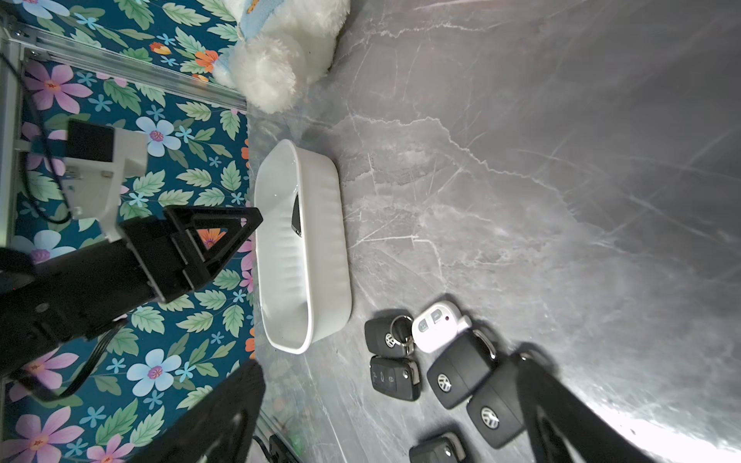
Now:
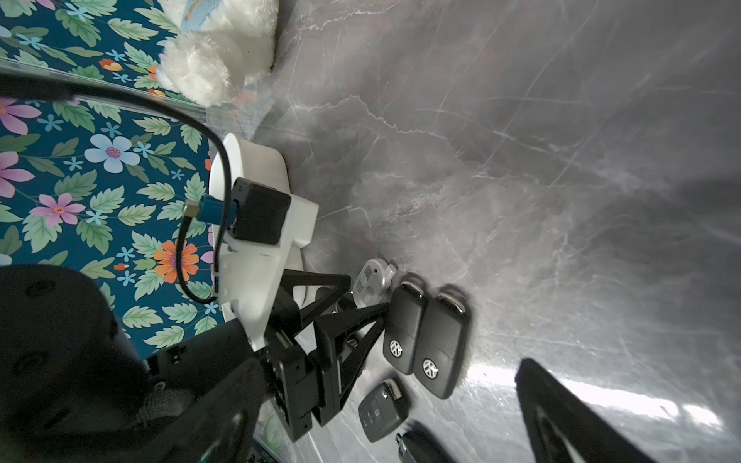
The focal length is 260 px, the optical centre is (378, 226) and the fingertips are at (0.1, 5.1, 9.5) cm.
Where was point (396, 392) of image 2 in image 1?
[460, 451]
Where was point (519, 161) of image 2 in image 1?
[666, 240]
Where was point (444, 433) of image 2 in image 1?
out of view
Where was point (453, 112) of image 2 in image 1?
[572, 163]
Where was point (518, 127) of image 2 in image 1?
[669, 200]
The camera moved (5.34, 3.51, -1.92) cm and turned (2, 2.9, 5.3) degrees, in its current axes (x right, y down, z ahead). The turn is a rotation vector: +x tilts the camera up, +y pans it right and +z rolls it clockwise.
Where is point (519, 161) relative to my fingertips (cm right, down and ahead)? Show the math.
Same point in image 1: (666, 240)
Lens distortion: small
Without the rotation = (666, 240) rotated by (-2, -2.9, -5.3) degrees = (639, 223)
Parallax in x = 639 - 519 = 120 px
Pixels from centre = 639 - 378 = 261 px
Depth = (focal length × move right - pixels from centre × move ahead) / parallax = (260 × 5.34 - 261 × (-1.92)) / 120 = (1388.4 - (-501.12)) / 120 = 1889.52 / 120 = 15.7 cm
Right of the camera ≈ 8.4 cm
Down from the camera ≈ -3.7 cm
From the fingertips = (right, down, depth) - fingertips = (8.4, -3.7, 15.7) - (0.1, 5.1, 9.5) = (8.3, -8.8, 6.2) cm
Between the fingers? no
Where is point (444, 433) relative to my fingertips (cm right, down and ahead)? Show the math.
Same point in image 1: out of view, so can't triangulate
Depth by eye ≈ 20.1 cm
Right of the camera ≈ 5.0 cm
Down from the camera ≈ 15.0 cm
From the fingertips = (right, down, depth) - fingertips = (5.0, 15.0, 20.1) - (0.1, 5.1, 9.5) = (4.9, 9.9, 10.6) cm
Between the fingers? no
